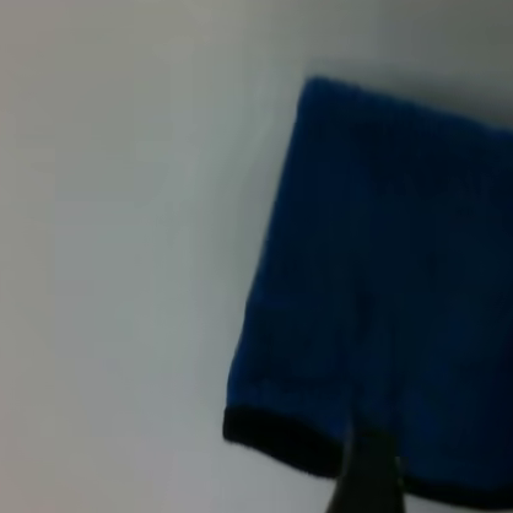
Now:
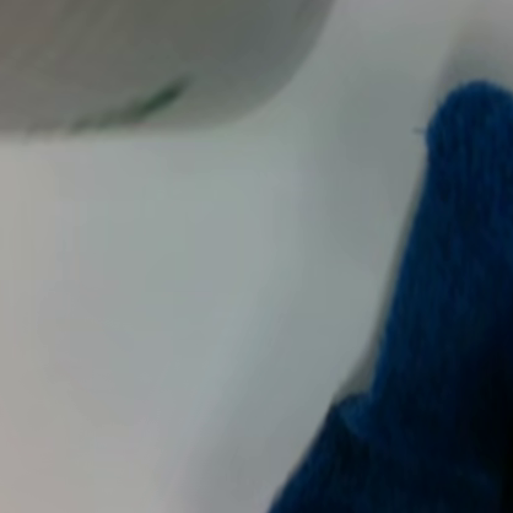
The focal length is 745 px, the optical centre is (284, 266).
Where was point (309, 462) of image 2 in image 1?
on the gripper
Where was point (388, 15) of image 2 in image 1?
out of view
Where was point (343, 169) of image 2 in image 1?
out of view
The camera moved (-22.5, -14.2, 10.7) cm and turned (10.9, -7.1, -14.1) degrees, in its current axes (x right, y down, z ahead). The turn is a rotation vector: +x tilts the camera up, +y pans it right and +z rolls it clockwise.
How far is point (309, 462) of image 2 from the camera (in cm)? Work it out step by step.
Same point in image 1: it moves with the camera, so can't triangulate
Estimated depth ~ 11.0 cm
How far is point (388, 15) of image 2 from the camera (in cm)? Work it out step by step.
Same point in image 1: out of view, so can't triangulate
Estimated depth ~ 12.4 cm
